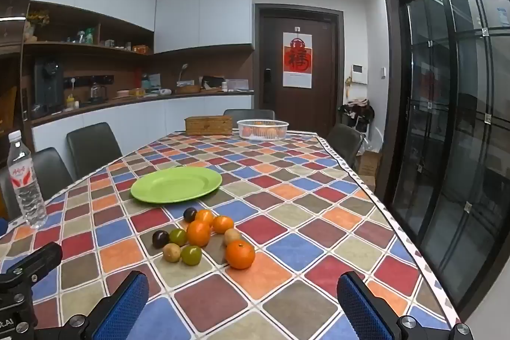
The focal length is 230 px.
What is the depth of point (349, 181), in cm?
59.1
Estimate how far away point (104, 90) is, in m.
1.521
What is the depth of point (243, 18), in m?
1.642
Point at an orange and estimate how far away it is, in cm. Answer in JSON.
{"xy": [240, 253], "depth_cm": 29.0}
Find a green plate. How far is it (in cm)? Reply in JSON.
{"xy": [180, 183], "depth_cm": 55.7}
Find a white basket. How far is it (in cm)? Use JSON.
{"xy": [253, 129], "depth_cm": 104.9}
